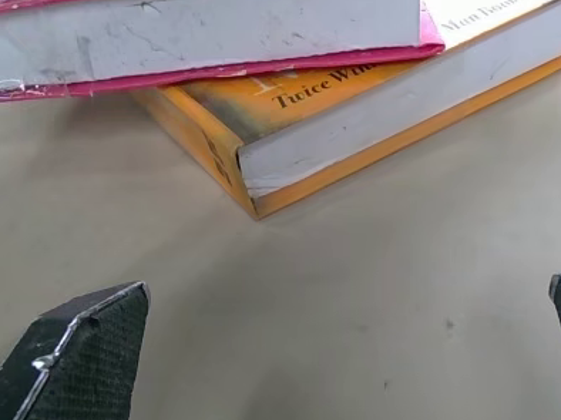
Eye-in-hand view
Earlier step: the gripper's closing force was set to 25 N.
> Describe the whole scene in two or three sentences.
A yellow-orange book lies on a plain, light greyish-beige surface, partly covered by another book or similar item with a pink edge. The words "Twice Win" can be read on the orange cover before the rest is hidden. Dark gripper fingers show at the lower left and right edges of the view.
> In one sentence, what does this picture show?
It shows a close view of a yellow-orange book under a pink-edged item on a plain light surface, with dark gripper parts at the edges.
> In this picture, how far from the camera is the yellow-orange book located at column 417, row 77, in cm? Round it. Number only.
18
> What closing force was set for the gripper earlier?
25 N
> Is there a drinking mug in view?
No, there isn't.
